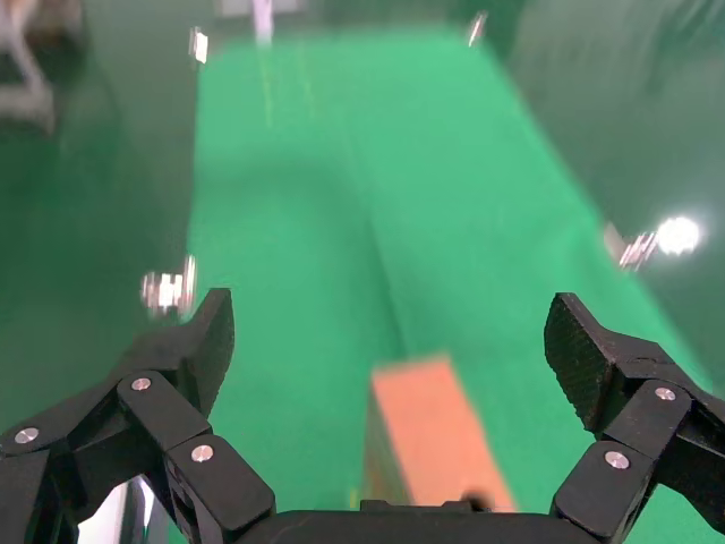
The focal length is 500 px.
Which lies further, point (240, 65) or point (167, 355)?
point (240, 65)

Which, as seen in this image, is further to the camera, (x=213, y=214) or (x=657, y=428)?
(x=213, y=214)

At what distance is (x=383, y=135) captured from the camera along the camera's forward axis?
2.905ft

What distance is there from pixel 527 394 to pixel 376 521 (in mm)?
534

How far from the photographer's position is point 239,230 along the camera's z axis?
30.06 inches

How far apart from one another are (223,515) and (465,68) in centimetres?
105.3

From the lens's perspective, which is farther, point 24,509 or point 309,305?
point 309,305

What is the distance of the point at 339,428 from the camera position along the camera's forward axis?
0.531 metres

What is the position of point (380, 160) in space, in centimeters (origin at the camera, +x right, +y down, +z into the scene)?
(3.0, -19.0, 84.6)

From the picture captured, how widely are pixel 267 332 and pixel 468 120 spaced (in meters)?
0.538

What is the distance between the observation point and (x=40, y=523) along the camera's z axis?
0.074 metres

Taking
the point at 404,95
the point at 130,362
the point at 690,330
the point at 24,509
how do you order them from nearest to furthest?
the point at 24,509
the point at 130,362
the point at 690,330
the point at 404,95

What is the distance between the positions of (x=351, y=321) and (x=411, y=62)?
636mm

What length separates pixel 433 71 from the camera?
3.270ft

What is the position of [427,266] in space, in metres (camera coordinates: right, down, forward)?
(0.091, -0.007, 0.694)

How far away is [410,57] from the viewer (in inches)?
40.87

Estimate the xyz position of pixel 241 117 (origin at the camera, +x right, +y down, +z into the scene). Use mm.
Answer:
(-234, -299, 957)

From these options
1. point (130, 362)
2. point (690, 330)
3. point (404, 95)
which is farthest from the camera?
point (404, 95)

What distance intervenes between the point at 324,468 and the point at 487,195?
48.3 cm

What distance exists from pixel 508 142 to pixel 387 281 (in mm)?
365

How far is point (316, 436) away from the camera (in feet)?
1.723

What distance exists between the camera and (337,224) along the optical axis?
761 mm

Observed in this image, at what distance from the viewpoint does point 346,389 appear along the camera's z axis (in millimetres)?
569
